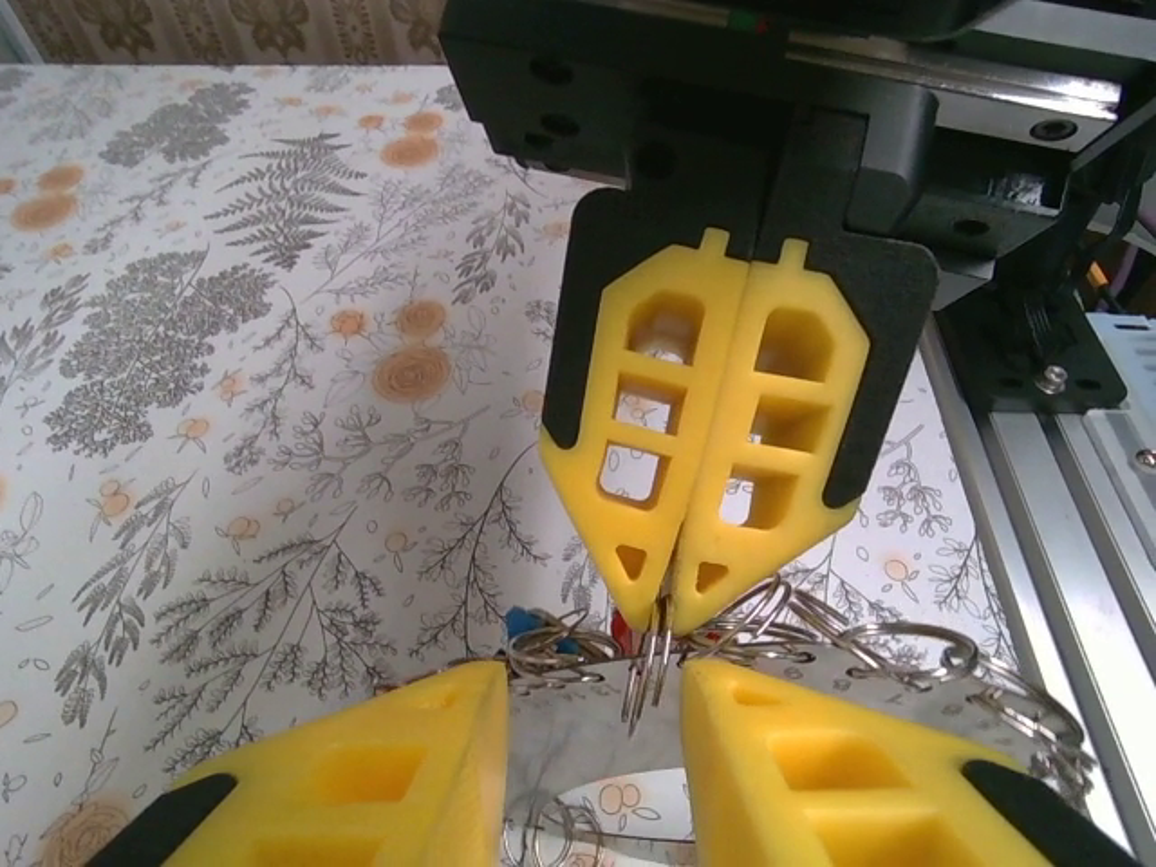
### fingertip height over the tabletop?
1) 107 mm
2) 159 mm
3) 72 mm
2) 159 mm

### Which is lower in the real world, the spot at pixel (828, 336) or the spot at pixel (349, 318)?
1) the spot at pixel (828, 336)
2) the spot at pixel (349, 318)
2) the spot at pixel (349, 318)

